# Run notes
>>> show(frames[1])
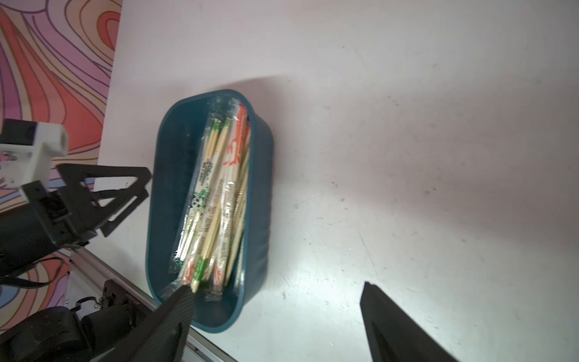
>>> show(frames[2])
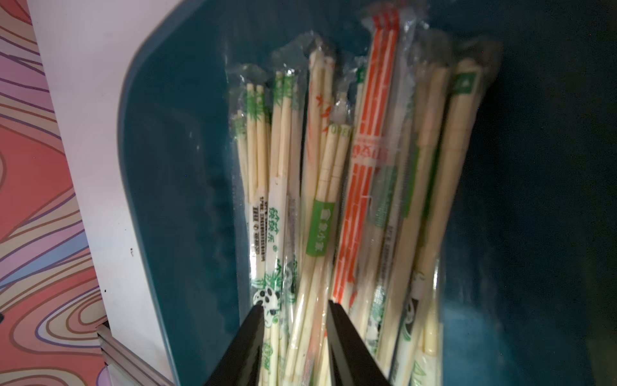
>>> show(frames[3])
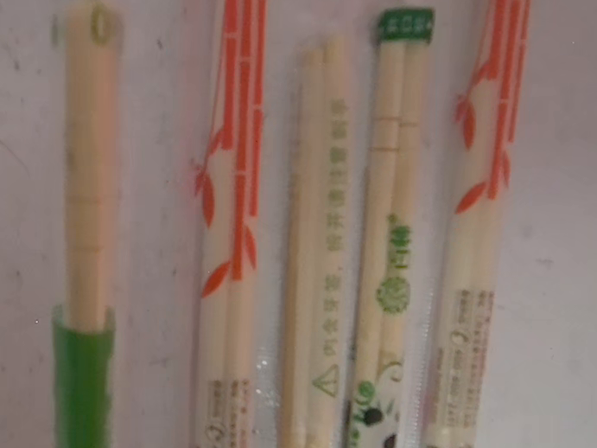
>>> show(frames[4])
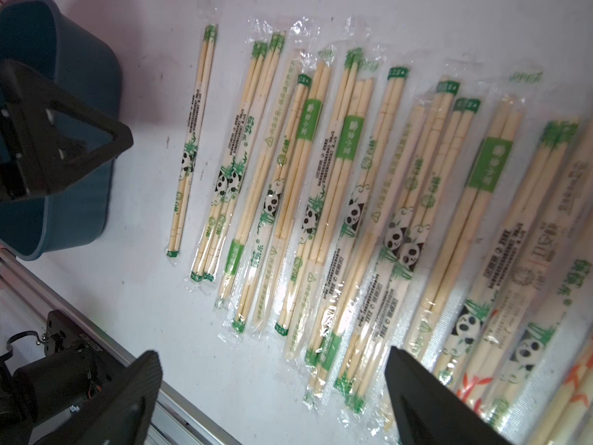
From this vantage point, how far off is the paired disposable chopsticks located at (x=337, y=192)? 18.2 centimeters
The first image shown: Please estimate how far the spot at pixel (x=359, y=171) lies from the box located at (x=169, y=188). 26.5 centimeters
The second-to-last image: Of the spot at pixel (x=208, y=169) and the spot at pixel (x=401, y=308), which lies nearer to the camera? the spot at pixel (x=208, y=169)
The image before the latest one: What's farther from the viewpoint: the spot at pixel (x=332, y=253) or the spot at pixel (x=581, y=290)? the spot at pixel (x=581, y=290)
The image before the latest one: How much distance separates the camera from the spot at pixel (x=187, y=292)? 12.1 centimeters
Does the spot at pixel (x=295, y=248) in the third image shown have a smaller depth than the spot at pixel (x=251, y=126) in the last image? yes
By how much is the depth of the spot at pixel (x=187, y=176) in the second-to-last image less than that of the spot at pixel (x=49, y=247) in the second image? 22.6 centimeters
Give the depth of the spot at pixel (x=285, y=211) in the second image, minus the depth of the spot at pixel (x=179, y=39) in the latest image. -11.5 centimeters
